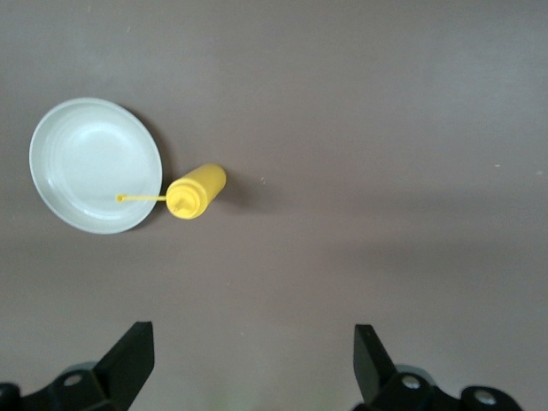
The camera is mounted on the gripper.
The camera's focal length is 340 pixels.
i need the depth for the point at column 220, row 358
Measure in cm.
61.1 cm, roughly.
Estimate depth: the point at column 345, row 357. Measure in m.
0.599 m from the camera.
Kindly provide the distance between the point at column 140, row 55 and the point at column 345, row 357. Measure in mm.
Close to 588 mm.
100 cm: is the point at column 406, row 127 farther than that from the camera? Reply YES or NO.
NO
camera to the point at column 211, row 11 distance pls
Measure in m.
Roughly 0.471 m from the viewpoint.
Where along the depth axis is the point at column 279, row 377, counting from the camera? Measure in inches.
Around 24.2 in.
